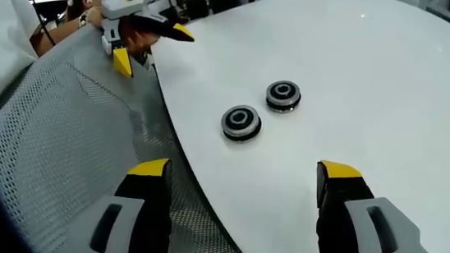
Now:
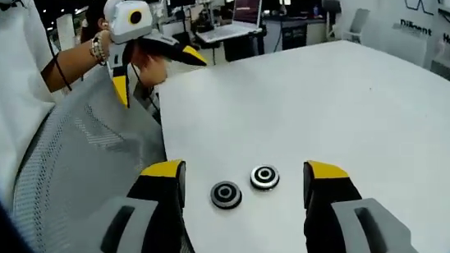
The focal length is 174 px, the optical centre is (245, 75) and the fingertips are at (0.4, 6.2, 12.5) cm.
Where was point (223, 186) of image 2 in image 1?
[236, 111]
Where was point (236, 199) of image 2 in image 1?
[253, 125]
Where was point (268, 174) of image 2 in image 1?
[287, 90]
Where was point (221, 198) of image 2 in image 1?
[234, 125]
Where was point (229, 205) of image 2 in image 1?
[245, 134]
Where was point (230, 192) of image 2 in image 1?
[245, 117]
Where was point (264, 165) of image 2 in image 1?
[281, 82]
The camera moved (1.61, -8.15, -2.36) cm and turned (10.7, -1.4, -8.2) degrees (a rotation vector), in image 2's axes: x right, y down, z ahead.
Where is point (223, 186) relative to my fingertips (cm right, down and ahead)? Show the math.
In image 1: (236, 111)
Lens distortion: too large to triangulate
Depth ≈ 21.1 cm
Right of the camera ≈ -3.1 cm
Down from the camera ≈ 15.8 cm
From the fingertips = (right, down, depth) − fingertips = (-3.1, 15.8, 21.1) − (0.4, 6.2, 12.5) = (-3.5, 9.6, 8.6) cm
Is that point where the fingertips would close? no
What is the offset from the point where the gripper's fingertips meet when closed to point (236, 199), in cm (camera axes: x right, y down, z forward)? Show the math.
In image 1: (253, 125)
Lens distortion: too large to triangulate
Depth ≈ 19.4 cm
Right of the camera ≈ -1.3 cm
Down from the camera ≈ 16.8 cm
From the fingertips = (right, down, depth) − fingertips = (-1.3, 16.8, 19.4) − (0.4, 6.2, 12.5) = (-1.7, 10.6, 6.9) cm
Is that point where the fingertips would close? no
